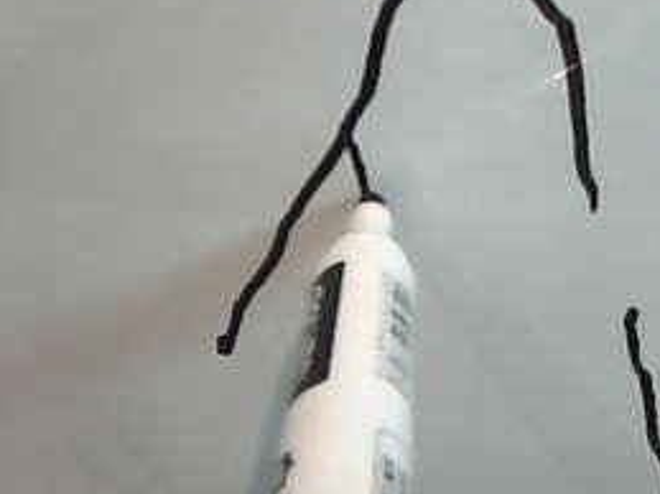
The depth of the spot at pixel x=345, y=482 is 11.5 centimeters.
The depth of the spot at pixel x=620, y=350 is 18.1 centimeters.
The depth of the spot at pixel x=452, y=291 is 19.1 centimeters.
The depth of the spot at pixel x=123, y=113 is 20.4 centimeters.
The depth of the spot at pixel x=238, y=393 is 22.8 centimeters.
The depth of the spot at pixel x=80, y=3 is 19.7 centimeters.
